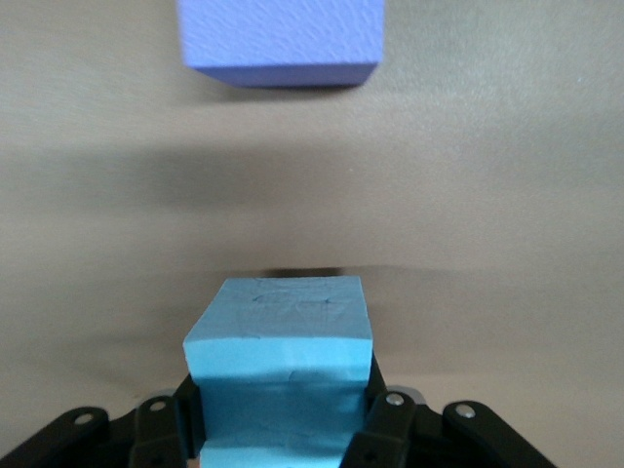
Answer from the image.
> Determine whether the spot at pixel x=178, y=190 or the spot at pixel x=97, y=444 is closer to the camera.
The spot at pixel x=97, y=444
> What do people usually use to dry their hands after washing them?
A towel
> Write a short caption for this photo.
A black gripper holds a light blue block, with another block lying ahead on a plain surface.
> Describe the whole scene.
A black gripper at the bottom of the view has a light blue block between its jaws. A violet-blue block sits at the top edge, partly cut off. The surface beneath is plain and greyish beige, with soft shadows across it.
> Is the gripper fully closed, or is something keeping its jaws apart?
Held apart by a block
